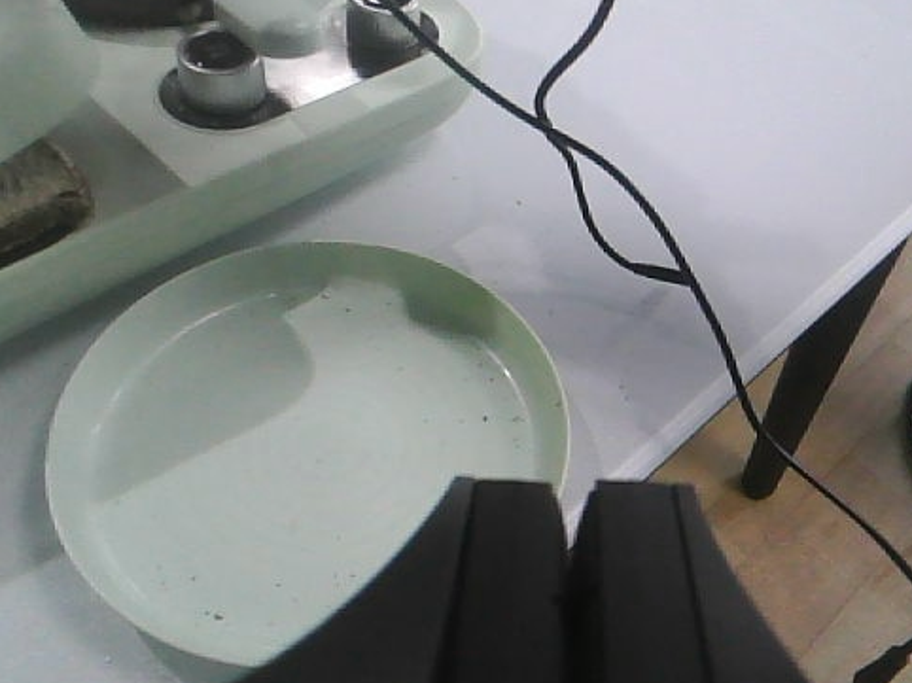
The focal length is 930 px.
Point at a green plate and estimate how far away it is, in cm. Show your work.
Location: (273, 417)
Edge pixels: (73, 557), (502, 301)
Apparent size = √((502 - 73)² + (557 - 301)²) = 500 px
Physical size ≈ 18.4 cm
Depth = focal length · physical size / apparent size = 930 · 18.4 / 500 = 34.2 cm
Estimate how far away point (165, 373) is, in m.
0.368
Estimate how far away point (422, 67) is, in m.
0.431
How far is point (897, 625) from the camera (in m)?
1.249
